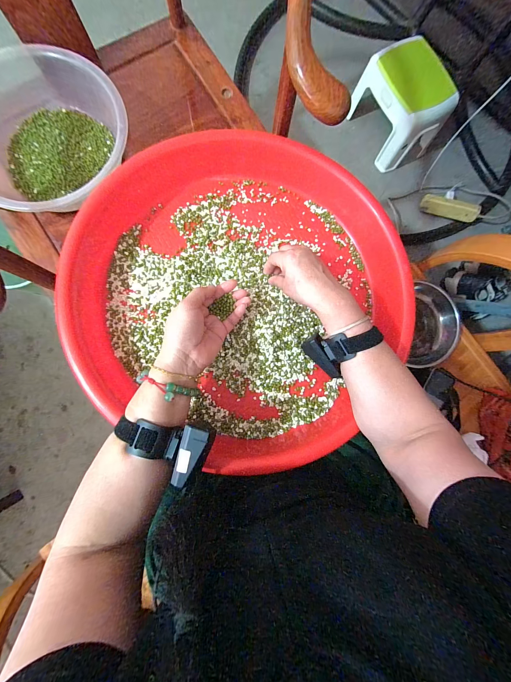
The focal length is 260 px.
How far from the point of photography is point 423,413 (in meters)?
0.308

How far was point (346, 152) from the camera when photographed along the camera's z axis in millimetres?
1009

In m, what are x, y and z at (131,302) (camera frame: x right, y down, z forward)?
(-0.200, -0.063, 0.415)

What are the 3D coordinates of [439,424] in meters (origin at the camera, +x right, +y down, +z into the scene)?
(0.217, 0.099, 0.303)

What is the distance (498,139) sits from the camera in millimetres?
1083

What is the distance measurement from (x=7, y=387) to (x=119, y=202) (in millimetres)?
811

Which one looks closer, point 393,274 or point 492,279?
point 393,274

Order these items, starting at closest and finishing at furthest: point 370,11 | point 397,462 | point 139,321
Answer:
point 397,462, point 139,321, point 370,11

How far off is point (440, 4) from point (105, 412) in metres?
1.792

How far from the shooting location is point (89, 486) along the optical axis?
0.890 feet

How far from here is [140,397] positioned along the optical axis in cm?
29.4

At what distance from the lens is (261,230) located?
463 mm

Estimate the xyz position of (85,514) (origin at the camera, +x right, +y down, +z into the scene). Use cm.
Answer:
(-17.3, 17.6, 26.1)

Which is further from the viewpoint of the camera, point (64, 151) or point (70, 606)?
point (64, 151)

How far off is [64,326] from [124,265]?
0.460ft

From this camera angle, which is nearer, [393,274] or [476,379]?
[393,274]

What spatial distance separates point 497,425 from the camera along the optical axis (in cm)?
53.9

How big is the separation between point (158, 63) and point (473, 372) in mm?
987

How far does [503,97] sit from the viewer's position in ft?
3.370

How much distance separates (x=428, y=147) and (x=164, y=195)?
114.6 centimetres

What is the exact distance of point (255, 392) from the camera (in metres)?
0.413

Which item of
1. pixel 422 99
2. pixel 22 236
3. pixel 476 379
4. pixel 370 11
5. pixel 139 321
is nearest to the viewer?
pixel 139 321

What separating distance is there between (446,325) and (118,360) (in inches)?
26.15
